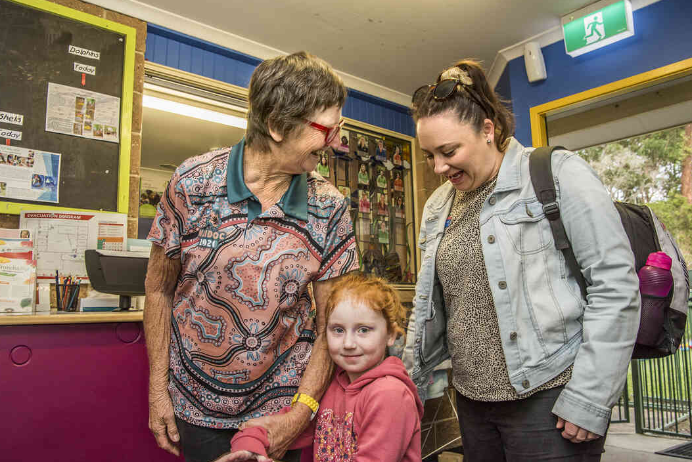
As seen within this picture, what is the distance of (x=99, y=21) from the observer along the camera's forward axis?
3.03m

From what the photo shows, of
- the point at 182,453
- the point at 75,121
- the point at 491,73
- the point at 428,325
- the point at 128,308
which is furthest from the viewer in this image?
the point at 491,73

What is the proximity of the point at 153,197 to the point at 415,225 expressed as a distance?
2.36 meters

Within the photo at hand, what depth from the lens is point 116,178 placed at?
9.77ft

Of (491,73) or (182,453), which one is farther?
(491,73)

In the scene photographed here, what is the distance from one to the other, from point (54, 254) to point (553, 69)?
12.0ft

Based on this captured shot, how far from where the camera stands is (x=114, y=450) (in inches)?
71.5

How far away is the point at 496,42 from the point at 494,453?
11.3 ft

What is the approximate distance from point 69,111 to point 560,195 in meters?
2.80

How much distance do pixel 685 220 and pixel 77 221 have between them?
905cm

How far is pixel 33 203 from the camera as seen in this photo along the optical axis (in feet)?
8.84

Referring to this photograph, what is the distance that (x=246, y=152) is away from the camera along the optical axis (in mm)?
1216

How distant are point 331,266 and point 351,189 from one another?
313 cm

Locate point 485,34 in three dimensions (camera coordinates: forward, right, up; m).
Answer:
(3.72, 1.08, 1.52)

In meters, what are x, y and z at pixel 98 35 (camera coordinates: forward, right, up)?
(3.02, -1.54, 1.22)

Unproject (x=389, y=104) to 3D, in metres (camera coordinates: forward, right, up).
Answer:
(4.63, 0.42, 1.22)

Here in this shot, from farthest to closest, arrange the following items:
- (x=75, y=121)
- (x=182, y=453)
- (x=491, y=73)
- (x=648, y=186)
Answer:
(x=648, y=186) → (x=491, y=73) → (x=75, y=121) → (x=182, y=453)

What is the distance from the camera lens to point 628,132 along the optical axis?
4.83m

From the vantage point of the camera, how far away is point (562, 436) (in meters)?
1.10

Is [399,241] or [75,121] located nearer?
[75,121]

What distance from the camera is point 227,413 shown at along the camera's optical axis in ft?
3.53

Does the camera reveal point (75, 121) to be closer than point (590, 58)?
Yes

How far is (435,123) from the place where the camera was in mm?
1374
